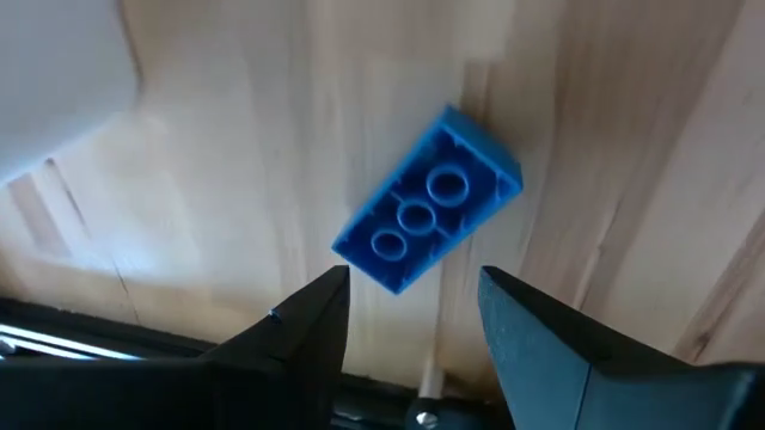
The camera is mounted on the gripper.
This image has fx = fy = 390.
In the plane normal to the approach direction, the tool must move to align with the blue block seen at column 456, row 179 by 0.5 inches right and 1.0 inches up.
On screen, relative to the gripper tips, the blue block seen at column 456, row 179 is higher.
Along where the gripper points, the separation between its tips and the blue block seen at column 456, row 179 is 0.9 inches.
